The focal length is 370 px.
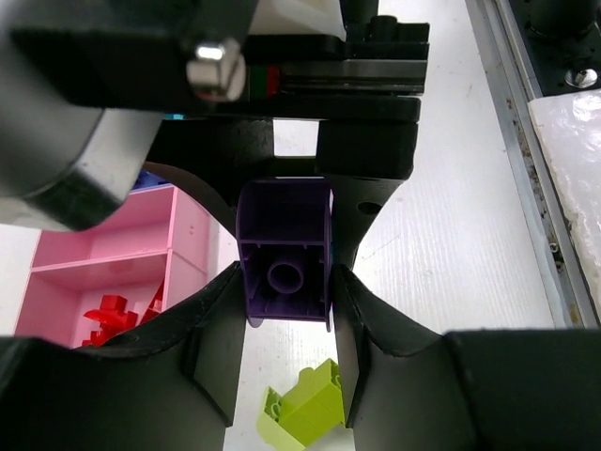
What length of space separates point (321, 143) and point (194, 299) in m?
0.057

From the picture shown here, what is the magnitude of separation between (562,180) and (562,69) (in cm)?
14.6

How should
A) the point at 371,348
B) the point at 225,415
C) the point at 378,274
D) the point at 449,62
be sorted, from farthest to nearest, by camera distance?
the point at 449,62 > the point at 378,274 > the point at 225,415 > the point at 371,348

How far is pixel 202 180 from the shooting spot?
117 millimetres

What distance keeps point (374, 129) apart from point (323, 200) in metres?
0.061

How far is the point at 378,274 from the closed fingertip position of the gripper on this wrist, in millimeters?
228

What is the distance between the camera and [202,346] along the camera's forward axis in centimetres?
8.3

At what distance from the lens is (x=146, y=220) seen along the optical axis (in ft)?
1.436

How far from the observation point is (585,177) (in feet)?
1.149

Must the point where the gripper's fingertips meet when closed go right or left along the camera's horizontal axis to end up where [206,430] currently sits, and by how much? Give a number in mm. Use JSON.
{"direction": "left", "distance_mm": 17}

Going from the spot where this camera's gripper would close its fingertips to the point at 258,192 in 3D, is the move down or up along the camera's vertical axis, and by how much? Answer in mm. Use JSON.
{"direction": "up", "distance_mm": 30}

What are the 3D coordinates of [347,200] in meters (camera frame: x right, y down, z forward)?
(0.014, -0.009, 0.115)

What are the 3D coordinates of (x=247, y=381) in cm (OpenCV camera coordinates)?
(-5.3, 14.4, 34.9)

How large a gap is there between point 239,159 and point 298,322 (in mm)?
253

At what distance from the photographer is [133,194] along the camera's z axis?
0.385 m

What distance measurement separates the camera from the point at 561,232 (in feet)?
1.118

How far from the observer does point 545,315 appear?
0.313 meters

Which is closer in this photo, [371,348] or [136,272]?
[371,348]

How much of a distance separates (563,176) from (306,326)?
0.291 m

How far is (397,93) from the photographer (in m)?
0.076

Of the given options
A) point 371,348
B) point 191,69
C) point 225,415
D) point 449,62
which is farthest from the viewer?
point 449,62

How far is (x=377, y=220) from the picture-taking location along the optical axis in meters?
0.387

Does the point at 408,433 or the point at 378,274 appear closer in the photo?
the point at 408,433

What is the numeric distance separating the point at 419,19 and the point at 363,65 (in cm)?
50.9

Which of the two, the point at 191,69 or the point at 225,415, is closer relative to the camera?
the point at 191,69

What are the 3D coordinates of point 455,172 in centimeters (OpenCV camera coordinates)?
(16.2, -6.2, 38.8)

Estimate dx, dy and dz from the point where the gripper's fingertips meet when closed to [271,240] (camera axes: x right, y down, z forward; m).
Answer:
(-0.005, -0.013, -0.023)
